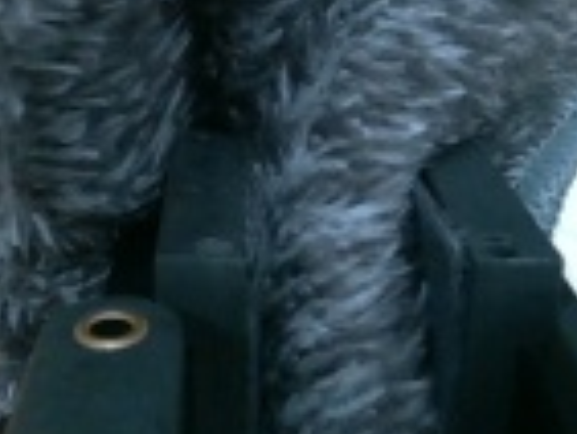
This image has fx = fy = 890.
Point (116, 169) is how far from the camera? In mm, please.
About 84 mm

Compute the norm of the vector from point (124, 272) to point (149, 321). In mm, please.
About 15 mm

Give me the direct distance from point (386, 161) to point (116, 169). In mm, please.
About 26 mm

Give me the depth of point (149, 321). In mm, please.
About 72 mm

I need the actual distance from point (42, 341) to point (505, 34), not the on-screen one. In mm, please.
About 54 mm

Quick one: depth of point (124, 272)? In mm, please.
About 86 mm

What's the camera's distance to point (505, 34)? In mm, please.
About 91 mm

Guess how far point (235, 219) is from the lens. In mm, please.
About 80 mm

